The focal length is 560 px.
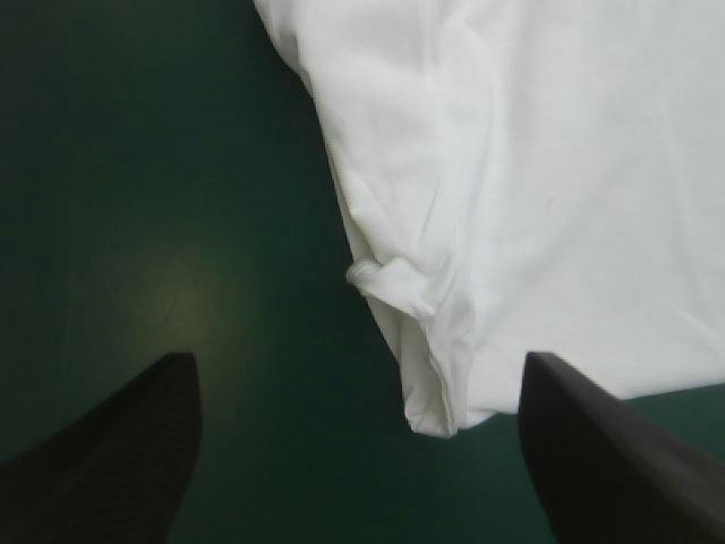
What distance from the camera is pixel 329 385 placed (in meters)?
0.278

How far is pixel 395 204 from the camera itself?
255 millimetres

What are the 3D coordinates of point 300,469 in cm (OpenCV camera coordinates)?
(-2.8, 11.2, 28.0)

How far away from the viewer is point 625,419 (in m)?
0.089

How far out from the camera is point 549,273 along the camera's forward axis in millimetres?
268

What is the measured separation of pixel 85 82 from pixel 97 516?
26.7 centimetres

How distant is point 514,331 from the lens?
0.270 meters

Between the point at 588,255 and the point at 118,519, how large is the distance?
0.236 m

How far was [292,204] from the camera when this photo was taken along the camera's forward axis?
27.8cm

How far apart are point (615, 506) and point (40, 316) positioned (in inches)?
11.40

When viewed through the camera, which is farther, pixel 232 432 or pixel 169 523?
pixel 232 432

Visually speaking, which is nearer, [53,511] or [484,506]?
[53,511]

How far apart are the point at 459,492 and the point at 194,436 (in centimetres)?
19.6

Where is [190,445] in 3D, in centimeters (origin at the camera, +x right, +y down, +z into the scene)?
(-3.4, 4.1, 11.3)

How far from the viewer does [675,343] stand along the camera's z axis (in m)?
0.264

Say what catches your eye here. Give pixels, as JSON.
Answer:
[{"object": "little rolled-up nub", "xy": [392, 282]}]

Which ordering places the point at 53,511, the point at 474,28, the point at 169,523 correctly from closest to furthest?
the point at 53,511 → the point at 169,523 → the point at 474,28

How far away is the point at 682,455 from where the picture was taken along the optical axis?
0.258 ft
